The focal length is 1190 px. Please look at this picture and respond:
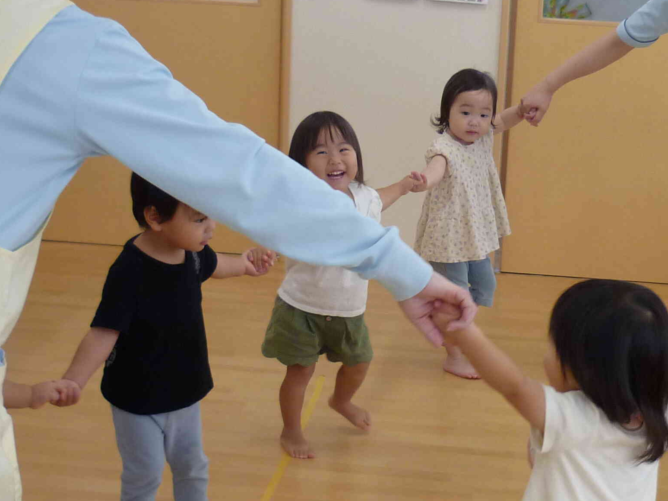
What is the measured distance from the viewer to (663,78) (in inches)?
166

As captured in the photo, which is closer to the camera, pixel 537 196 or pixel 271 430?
pixel 271 430

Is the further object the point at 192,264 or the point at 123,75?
the point at 192,264

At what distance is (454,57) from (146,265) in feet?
7.85

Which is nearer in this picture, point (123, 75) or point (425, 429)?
point (123, 75)

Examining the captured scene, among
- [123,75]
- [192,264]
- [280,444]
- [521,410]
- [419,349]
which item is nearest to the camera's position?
[123,75]

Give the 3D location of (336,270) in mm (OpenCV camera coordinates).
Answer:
(6, 48, 2859)

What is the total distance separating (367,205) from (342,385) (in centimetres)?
49

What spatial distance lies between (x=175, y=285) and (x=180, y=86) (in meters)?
1.07

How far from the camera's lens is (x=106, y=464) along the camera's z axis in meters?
2.90

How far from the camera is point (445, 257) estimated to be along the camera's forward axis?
11.2 ft

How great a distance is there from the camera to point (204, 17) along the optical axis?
455cm

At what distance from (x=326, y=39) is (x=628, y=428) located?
10.2 feet

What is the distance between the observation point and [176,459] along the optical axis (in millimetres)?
2421

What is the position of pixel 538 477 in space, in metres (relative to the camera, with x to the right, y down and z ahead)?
(0.28, 0.31, 1.60)

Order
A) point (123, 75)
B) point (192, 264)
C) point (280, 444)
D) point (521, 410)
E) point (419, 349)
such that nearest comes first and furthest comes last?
point (123, 75) < point (521, 410) < point (192, 264) < point (280, 444) < point (419, 349)

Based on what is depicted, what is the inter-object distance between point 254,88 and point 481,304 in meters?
1.42

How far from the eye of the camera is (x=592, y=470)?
1554 millimetres

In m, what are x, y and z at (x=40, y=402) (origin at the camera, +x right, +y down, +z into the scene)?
(-0.44, 0.23, 1.82)

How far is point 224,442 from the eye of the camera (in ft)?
9.91

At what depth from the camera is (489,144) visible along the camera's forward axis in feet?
11.5

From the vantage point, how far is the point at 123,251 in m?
2.21

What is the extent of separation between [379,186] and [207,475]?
2100 millimetres
